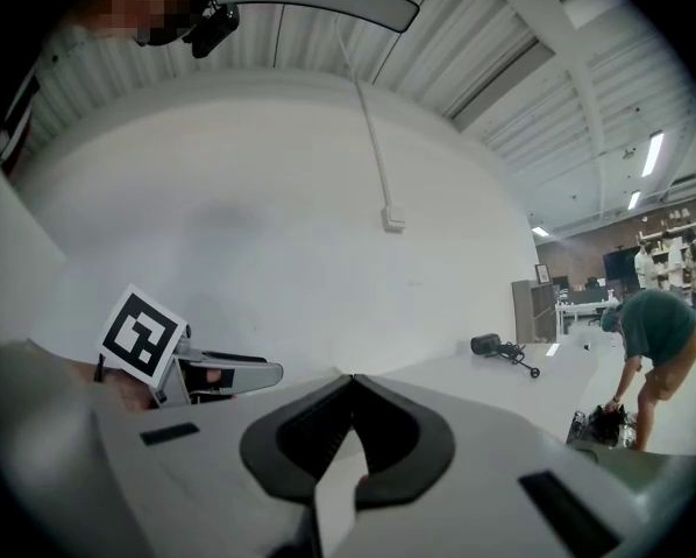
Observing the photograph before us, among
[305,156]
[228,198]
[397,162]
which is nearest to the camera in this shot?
[228,198]

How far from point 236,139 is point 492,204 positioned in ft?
5.459

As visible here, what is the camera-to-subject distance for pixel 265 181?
0.557 meters

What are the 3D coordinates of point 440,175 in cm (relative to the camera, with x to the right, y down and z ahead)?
(54.3, -61.8, 88.7)

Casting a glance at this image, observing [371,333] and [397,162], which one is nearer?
[371,333]

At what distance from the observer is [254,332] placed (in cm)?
47.3

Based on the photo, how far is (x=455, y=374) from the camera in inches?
18.43

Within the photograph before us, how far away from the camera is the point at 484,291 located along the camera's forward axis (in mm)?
849

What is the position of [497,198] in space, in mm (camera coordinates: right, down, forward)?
(1257, -694, 1146)

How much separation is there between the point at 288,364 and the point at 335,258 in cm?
37.3

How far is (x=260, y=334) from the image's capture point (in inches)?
18.80

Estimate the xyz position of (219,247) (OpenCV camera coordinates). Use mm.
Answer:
(-401, -101, 477)

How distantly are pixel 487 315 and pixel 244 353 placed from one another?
1163 millimetres

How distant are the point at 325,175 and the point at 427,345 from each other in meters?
0.799

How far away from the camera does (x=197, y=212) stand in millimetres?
465

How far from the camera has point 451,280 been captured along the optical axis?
2.491ft

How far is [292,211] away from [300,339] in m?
0.424

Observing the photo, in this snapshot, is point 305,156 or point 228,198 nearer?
point 228,198

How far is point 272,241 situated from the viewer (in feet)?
1.755

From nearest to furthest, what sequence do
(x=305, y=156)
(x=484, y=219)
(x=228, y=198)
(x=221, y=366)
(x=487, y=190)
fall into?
(x=221, y=366)
(x=228, y=198)
(x=305, y=156)
(x=484, y=219)
(x=487, y=190)

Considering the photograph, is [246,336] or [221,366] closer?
[221,366]

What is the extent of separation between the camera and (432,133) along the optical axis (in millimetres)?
979

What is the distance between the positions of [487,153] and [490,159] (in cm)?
7.5
